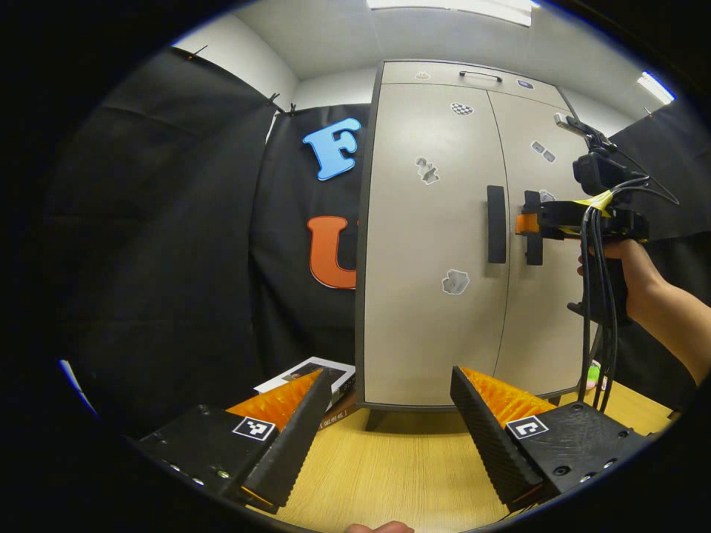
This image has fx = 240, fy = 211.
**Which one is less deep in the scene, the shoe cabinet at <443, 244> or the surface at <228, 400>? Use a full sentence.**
In the depth comparison of the shoe cabinet at <443, 244> and the surface at <228, 400>, the closer one is the shoe cabinet at <443, 244>.

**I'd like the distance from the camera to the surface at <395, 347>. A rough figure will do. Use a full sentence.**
Along the camera's viewing axis, the surface at <395, 347> is 0.38 metres out.

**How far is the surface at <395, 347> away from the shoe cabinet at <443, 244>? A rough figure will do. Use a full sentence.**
The shoe cabinet at <443, 244> lies at a distance from the surface at <395, 347> of about 0.21 metres.

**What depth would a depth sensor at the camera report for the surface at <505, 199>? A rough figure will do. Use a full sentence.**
The scene depth at the surface at <505, 199> is 0.33 metres.

